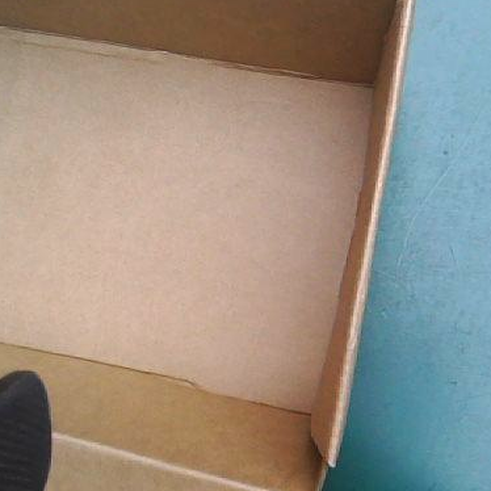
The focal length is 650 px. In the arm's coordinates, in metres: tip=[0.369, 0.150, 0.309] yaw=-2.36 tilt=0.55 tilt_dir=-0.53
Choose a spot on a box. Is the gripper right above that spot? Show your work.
Box: pixel (130, 159)
Where the gripper would land: (352, 382)
Offset right in the image ≈ -0.125 m
Offset up in the image ≈ 0.121 m
Image right, in the arm's axes = (cos(yaw), sin(yaw)) = (cos(-2.36), sin(-2.36)) = (-0.710, -0.704)
Image up, in the arm's axes = (-sin(yaw), cos(yaw)) = (0.704, -0.710)
Move = offset right × image right + offset up × image up = -0.125 × (-0.710, -0.704) + 0.121 × (0.704, -0.710) = (0.174, 0.002) m
Goal = tip + move = (0.369, 0.150) + (0.174, 0.002) = (0.543, 0.152) m
Length of the move = √(0.174² + 0.002²) = 0.174 m
Lined up (within 0.02 m)? 0.174 ≥ 0.02, so no
